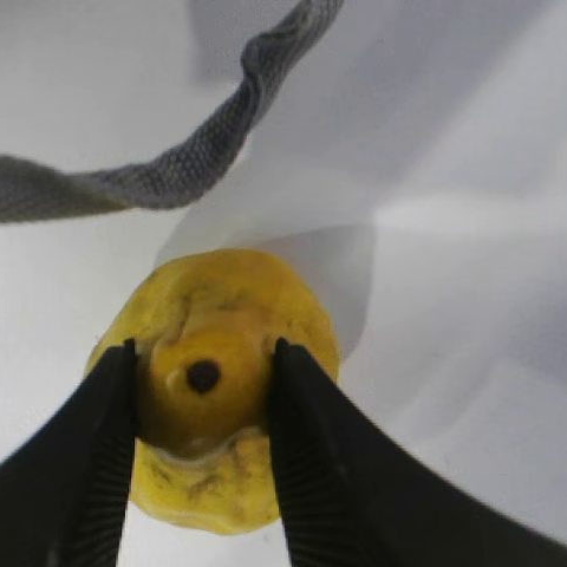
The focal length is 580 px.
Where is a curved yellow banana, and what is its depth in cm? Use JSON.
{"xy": [207, 319], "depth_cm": 11.2}
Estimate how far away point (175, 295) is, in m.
0.13
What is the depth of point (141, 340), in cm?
12.2
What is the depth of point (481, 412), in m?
0.18
